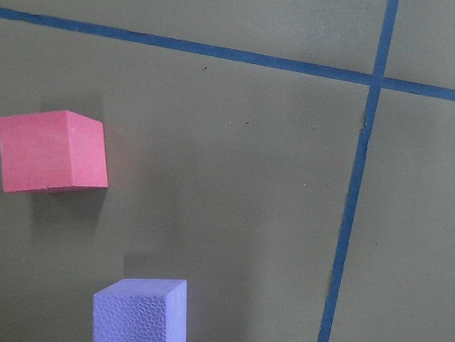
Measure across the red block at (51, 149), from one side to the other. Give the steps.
True span: about 6.3 cm
Edges: (50, 111), (54, 189)
Span in the image = sqrt((54 - 50)^2 + (189 - 111)^2) = 78 px
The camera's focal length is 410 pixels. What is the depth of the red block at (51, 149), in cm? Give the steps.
Distance = focal length * true span / span in the image = 410 * 6.3 / 78 = 33.1 cm
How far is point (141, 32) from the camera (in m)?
0.385
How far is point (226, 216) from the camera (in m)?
0.380
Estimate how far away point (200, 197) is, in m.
0.382
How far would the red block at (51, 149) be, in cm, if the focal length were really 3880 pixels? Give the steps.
Distance = focal length * true span / span in the image = 3880 * 6.3 / 78 = 313.4 cm
